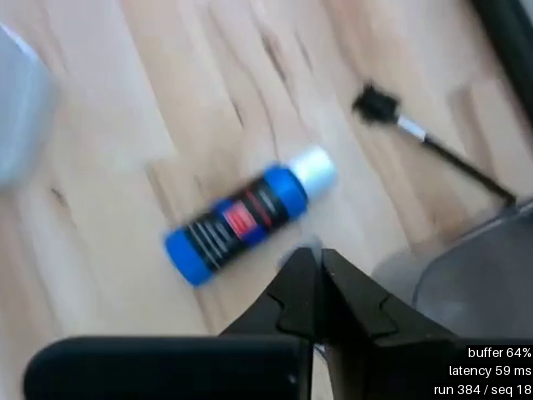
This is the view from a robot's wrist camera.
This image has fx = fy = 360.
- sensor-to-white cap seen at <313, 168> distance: 198 millimetres
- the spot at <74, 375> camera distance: 36 millimetres
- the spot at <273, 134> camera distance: 228 millimetres
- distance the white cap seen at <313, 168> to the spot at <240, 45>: 101 millimetres
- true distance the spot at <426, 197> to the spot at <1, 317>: 259 millimetres
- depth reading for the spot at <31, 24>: 230 millimetres
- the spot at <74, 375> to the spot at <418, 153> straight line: 232 millimetres
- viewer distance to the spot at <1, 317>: 205 millimetres
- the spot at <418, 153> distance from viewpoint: 231 millimetres
